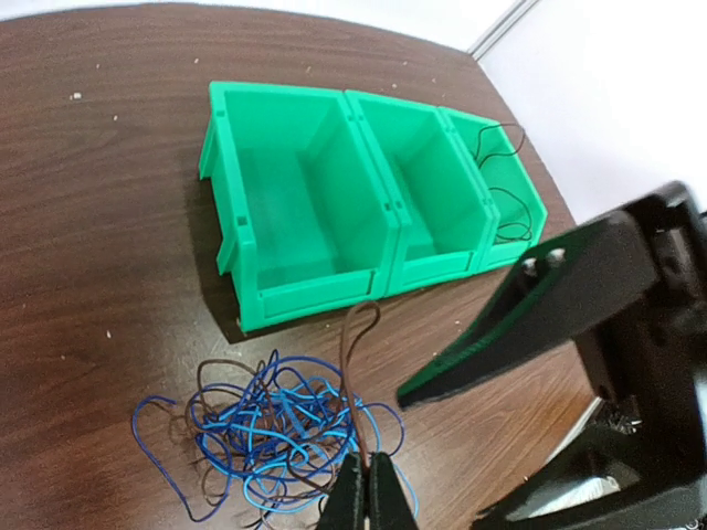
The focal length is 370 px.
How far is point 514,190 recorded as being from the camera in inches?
17.00

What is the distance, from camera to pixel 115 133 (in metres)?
0.27

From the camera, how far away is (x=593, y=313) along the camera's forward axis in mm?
84

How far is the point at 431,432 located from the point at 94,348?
0.28 meters

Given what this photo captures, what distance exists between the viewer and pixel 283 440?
24.1 cm

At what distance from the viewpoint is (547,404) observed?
1.327 feet

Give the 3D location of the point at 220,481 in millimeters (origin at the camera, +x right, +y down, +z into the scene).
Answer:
(-98, 142, 218)

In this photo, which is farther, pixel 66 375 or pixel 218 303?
pixel 218 303

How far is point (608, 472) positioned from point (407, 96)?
51.6 cm

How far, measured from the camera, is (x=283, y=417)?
25.2 centimetres

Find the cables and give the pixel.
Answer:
[265, 436]

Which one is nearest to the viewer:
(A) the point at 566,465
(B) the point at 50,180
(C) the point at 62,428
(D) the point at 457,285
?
(A) the point at 566,465

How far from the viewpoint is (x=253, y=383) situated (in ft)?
0.83

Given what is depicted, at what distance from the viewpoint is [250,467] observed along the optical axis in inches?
8.94

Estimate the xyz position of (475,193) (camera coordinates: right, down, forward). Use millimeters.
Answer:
(110, -80, 344)

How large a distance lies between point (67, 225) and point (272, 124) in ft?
0.63

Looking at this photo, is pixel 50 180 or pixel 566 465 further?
pixel 50 180

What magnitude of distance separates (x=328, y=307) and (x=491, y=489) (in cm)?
25.1
